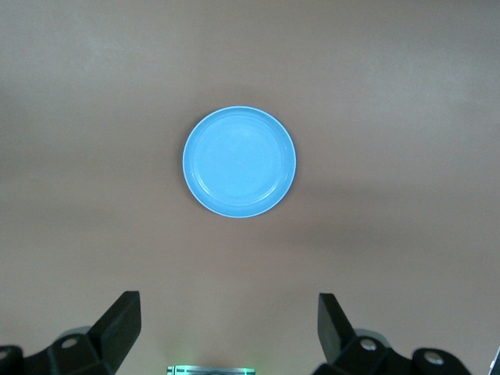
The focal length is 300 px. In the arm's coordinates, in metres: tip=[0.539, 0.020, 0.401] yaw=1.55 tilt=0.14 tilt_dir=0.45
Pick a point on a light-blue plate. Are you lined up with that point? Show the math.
Light-blue plate: at (238, 158)
Going straight down, the gripper lands at: (229, 170)
Offset right in the image ≈ 0.017 m
Offset up in the image ≈ 0.021 m
Image right, in the arm's axes = (cos(yaw), sin(yaw)) = (cos(1.55), sin(1.55)) = (0.021, 1.000)
Image up, in the arm's axes = (-sin(yaw), cos(yaw)) = (-1.000, 0.021)
Move = offset right × image right + offset up × image up = 0.017 × (0.021, 1.000) + 0.021 × (-1.000, 0.021) = (-0.021, 0.017) m
Goal = tip + move = (0.539, 0.020) + (-0.021, 0.017) = (0.518, 0.037) m
Length of the move = √((-0.021)² + 0.017²) = 0.027 m
Lined up (within 0.02 m)? 0.027 ≥ 0.02, so no
